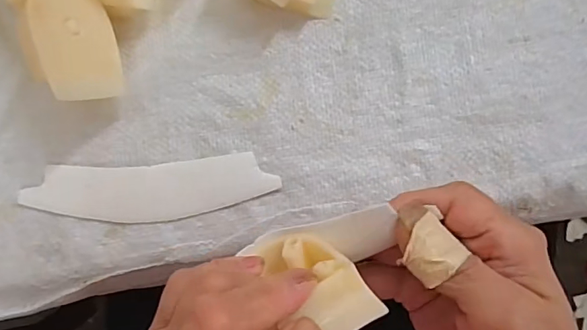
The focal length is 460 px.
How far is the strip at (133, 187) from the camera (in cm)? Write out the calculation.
Endpoints: (17, 200), (281, 182)
Real size ≈ 16.4 cm
Apparent size = sqrt((281 - 17)^2 + (200 - 182)^2) = 265 px
Distance from the camera = focal length * real size / apparent size = 460 * 16.4 / 265 = 28.5 cm
